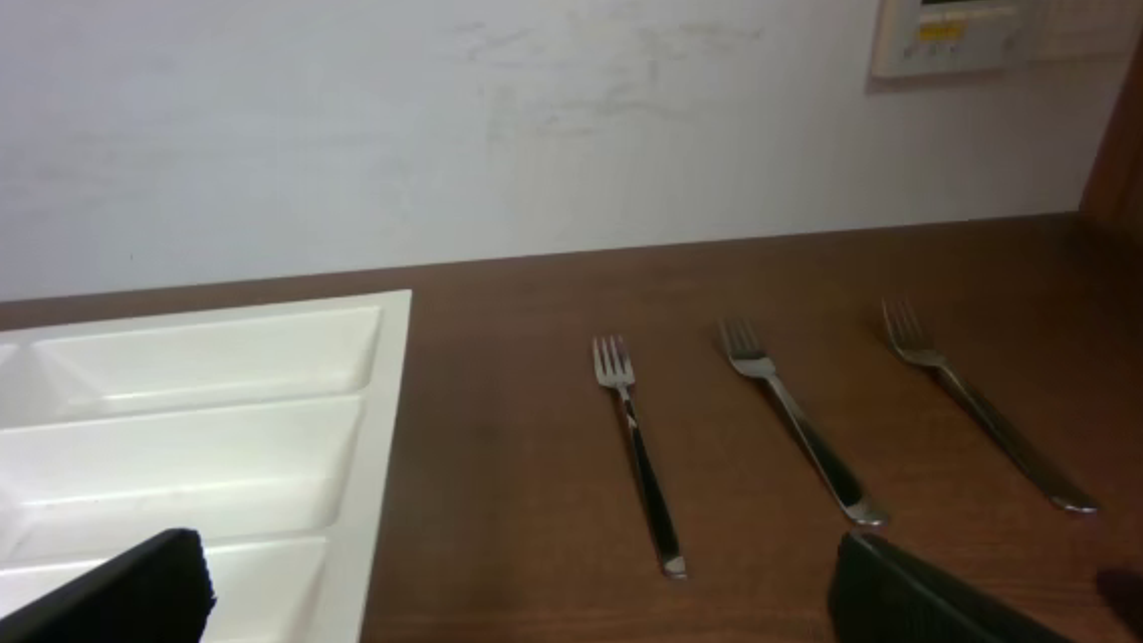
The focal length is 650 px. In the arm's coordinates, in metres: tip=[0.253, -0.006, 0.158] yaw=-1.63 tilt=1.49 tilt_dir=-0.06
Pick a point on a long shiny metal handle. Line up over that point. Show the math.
Long shiny metal handle: pixel (860, 507)
Going straight down, the gripper lands: below the picture
Gap right in the picture ~ 0.161 m
Gap up in the picture ~ 0.173 m
Picture right, in the arm's axes = (cos(yaw), sin(yaw)) = (cos(-1.63), sin(-1.63)) = (-0.059, -0.998)
Picture up, in the arm's axes = (-sin(yaw), cos(yaw)) = (0.998, -0.059)
Move = gap right * picture right + gap up * picture up = 0.161 * (-0.059, -0.998) + 0.173 * (0.998, -0.059) = (0.163, -0.171) m
Target = tip + move = (0.253, -0.006) + (0.163, -0.171) = (0.416, -0.177) m
Length of the move = sqrt(0.163**2 + (-0.171)**2) = 0.236 m
Lined up before the move (within 0.02 m)? 0.236 >= 0.02, so no
